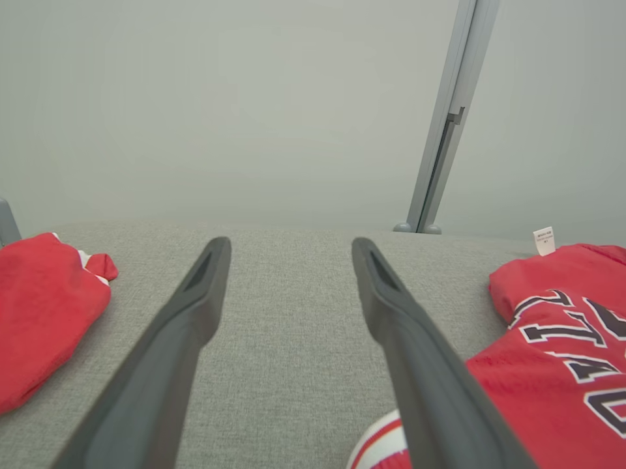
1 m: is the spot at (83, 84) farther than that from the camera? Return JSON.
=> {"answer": false}
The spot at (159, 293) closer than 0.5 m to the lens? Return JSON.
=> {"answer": true}
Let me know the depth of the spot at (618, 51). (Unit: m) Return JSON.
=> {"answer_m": 0.570}
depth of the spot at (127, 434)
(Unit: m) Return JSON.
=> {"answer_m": 0.051}
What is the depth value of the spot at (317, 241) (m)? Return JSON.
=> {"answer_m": 0.394}
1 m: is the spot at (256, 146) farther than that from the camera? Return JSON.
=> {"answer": false}
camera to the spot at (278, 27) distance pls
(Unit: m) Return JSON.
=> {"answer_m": 0.547}
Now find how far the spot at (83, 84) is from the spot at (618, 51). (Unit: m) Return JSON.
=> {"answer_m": 1.017}
